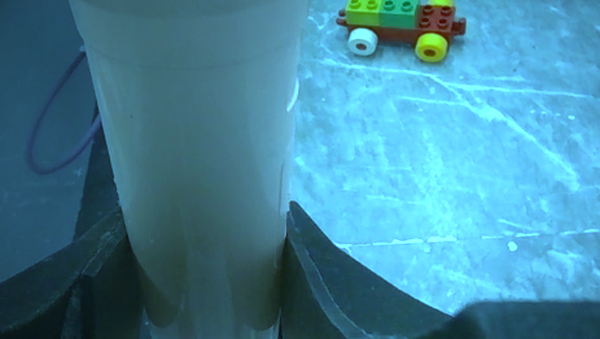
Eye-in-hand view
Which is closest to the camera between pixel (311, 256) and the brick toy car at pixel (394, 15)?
Pixel (311, 256)

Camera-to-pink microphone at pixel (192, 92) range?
7.7 cm

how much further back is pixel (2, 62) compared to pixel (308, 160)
13.7 cm

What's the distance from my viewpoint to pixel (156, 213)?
9.7 cm

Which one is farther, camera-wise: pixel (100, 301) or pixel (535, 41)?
Pixel (535, 41)

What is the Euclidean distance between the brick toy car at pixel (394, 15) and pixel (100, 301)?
47.6 cm

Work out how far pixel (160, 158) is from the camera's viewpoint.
8.7 cm

